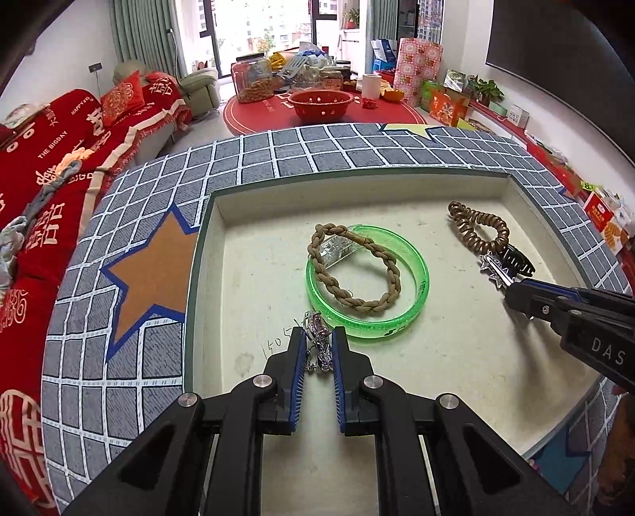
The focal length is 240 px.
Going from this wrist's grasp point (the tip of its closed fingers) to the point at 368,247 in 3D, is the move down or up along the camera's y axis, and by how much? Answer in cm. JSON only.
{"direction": "up", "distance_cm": 5.0}

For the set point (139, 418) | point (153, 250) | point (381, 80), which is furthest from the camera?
point (381, 80)

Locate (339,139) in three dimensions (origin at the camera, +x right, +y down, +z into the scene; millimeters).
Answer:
(24, -168, 281)

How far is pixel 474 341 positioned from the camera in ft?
0.416

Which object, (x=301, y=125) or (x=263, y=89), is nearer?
(x=301, y=125)

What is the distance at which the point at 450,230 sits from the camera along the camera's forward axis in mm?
180

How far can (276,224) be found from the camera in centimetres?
18.6

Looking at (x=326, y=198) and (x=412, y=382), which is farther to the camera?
(x=326, y=198)

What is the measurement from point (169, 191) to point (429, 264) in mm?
273

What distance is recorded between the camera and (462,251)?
167 mm

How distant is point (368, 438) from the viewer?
3.97 inches

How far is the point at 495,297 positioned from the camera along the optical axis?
0.143m

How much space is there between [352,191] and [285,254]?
7.2 centimetres

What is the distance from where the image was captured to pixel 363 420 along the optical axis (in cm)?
6.2

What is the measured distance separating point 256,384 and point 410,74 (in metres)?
2.594

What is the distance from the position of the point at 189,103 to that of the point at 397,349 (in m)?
2.373

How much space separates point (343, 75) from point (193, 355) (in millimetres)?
1194

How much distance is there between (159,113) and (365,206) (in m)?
1.721

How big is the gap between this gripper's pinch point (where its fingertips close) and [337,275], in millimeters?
43

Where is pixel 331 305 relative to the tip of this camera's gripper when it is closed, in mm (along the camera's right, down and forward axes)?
(7, -15, 11)

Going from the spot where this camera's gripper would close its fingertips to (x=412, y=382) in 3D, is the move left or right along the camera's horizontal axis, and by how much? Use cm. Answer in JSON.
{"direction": "right", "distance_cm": 5.0}

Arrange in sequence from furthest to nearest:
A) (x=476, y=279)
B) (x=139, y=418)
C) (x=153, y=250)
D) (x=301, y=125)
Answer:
(x=301, y=125), (x=153, y=250), (x=476, y=279), (x=139, y=418)

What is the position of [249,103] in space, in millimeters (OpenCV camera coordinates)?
(-279, -662, 771)

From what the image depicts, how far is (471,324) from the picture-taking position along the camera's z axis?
13.3 cm

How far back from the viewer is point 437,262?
16.1 centimetres

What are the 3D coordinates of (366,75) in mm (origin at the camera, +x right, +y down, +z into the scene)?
(170, -732, 691)

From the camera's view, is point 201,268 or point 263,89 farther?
point 263,89
